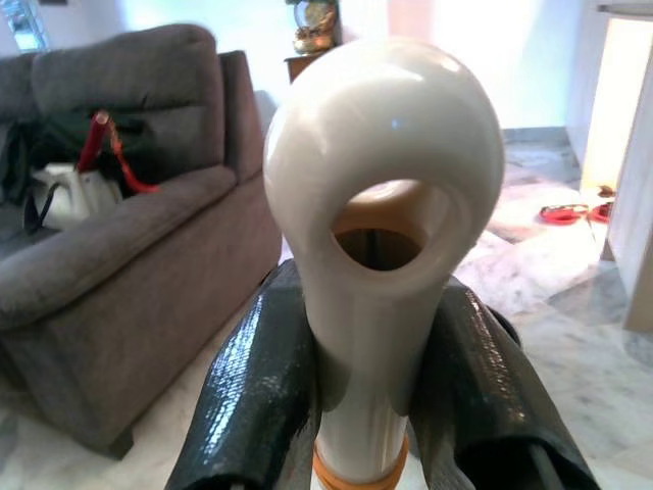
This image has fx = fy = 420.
> Say which is nearer to the lens: the spot at pixel (x=452, y=127) or the spot at pixel (x=149, y=296).
the spot at pixel (x=452, y=127)
> Checking: how far is the spot at pixel (x=422, y=137) from my camera right now? Report lengths in meters.
roughly 0.074 metres
> How much farther from the camera is the spot at pixel (x=500, y=299) than the spot at pixel (x=624, y=333)? Report lengths in meters.
roughly 0.201 metres
> Using depth, how far is the spot at pixel (x=422, y=137) from the spot at pixel (x=624, y=333)? Report lengths in meters.
roughly 1.324 metres
> Where along the depth axis is the spot at pixel (x=388, y=89), counting from the camera? Report lengths in meters.
roughly 0.073 metres
> Are the camera and the spot at pixel (x=512, y=349) separated by more than 0.06 metres? Write 1 for yes and 0 for no.
1
